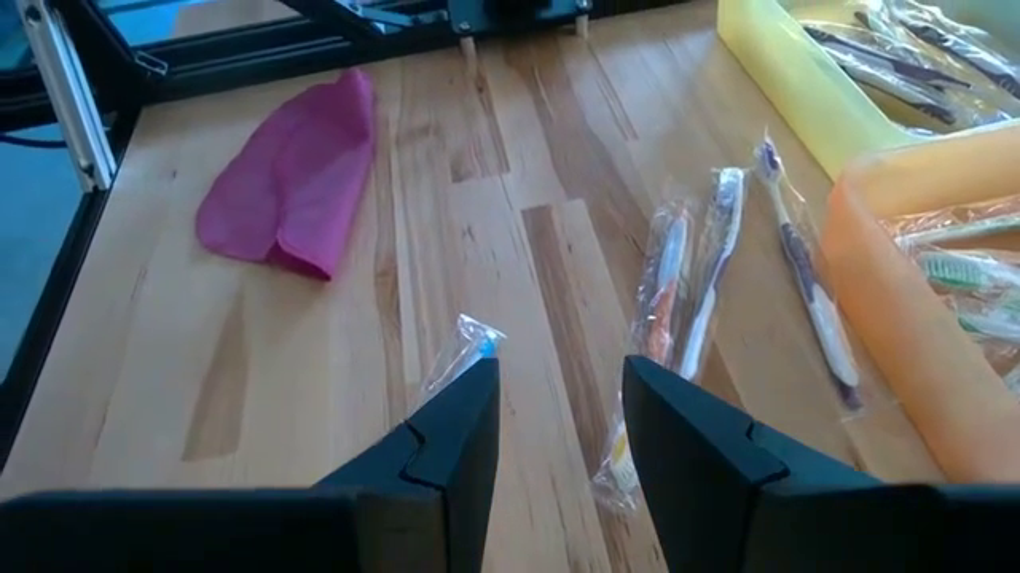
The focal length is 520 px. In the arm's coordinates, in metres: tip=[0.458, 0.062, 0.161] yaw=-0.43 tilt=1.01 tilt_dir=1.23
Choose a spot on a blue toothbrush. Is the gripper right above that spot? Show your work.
Blue toothbrush: pixel (472, 338)
Where the gripper would land: (594, 537)
Error right in the picture ≈ -0.063 m
Error up in the picture ≈ 0.109 m
Picture right, in the arm's axes = (cos(yaw), sin(yaw)) = (cos(-0.43), sin(-0.43)) = (0.909, -0.417)
Picture up, in the arm's axes = (-sin(yaw), cos(yaw)) = (0.417, 0.909)
Move = error right × picture right + error up × picture up = -0.063 × (0.909, -0.417) + 0.109 × (0.417, 0.909) = (-0.012, 0.125) m
Goal = tip + move = (0.458, 0.062) + (-0.012, 0.125) = (0.446, 0.187) m
Distance to move = √((-0.012)² + 0.125²) = 0.126 m
Lined up (within 0.02 m)? 0.126 ≥ 0.02, so no
